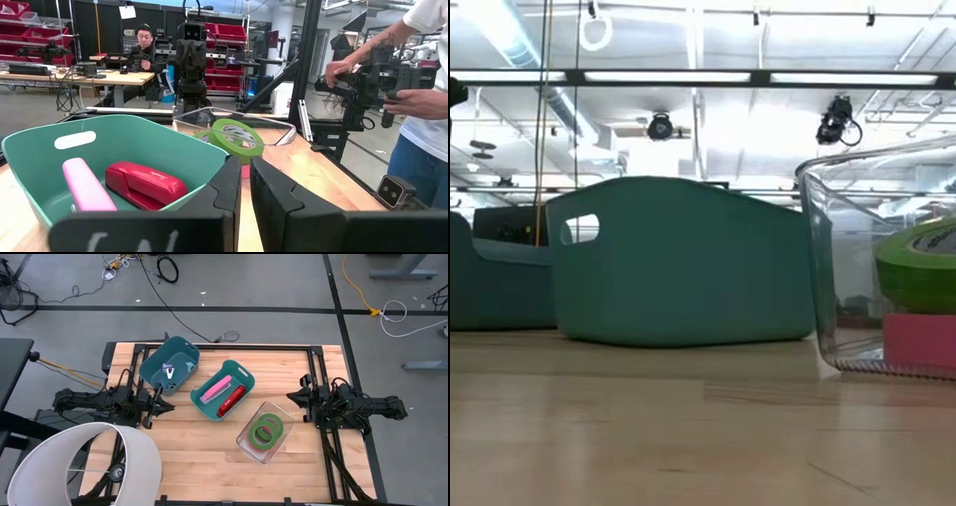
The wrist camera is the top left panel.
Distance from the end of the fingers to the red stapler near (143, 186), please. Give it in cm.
about 26.9 centimetres
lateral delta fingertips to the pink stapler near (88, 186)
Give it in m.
left 0.181 metres
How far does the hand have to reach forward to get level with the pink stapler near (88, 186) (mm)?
about 141 millimetres
